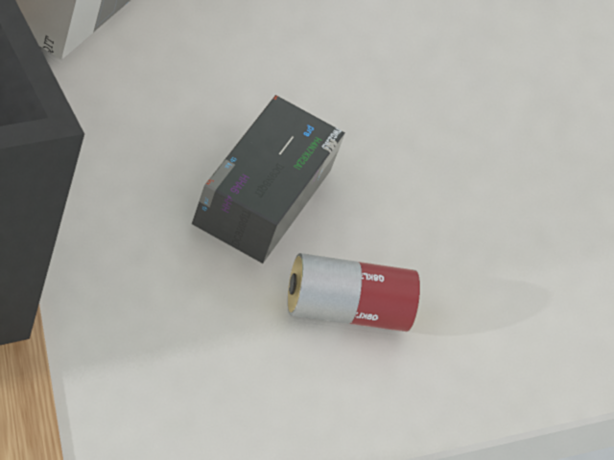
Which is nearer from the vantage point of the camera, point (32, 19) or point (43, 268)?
point (43, 268)

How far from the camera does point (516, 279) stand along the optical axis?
1001 mm

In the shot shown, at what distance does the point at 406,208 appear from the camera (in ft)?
3.319

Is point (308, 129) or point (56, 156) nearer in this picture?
point (56, 156)

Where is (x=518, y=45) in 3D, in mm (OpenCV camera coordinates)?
(100, -88, 1100)

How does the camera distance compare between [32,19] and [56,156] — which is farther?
[32,19]

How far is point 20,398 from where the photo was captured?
0.890 m

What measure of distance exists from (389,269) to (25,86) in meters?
0.189

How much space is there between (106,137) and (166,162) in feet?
0.092

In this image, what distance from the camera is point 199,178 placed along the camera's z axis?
3.255 feet

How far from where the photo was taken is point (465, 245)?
3.301 ft

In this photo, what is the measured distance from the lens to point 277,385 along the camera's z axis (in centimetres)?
92.9

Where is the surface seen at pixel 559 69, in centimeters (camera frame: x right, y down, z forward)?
(11.9, -7.6, 109.7)

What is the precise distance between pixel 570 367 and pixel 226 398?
0.154 metres

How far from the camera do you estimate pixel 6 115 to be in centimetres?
85.9

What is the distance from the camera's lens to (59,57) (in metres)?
1.012

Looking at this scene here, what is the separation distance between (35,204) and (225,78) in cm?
21.2
